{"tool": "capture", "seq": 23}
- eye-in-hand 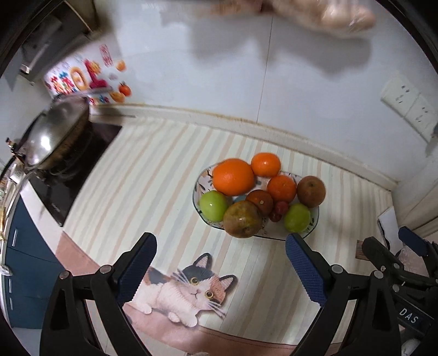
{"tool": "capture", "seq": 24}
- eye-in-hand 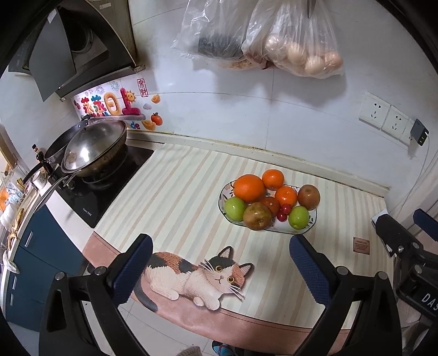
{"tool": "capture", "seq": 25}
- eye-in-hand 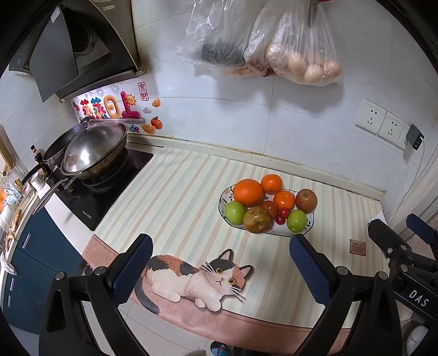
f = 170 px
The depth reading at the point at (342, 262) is 34.4 cm.
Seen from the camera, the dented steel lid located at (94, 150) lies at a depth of 44.4 cm.
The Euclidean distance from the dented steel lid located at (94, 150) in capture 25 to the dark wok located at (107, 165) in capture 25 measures 7.4 cm.
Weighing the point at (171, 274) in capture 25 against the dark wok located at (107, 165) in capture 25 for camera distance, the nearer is the point at (171, 274) in capture 25.
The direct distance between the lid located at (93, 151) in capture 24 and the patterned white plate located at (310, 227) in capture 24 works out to 69.5 cm.
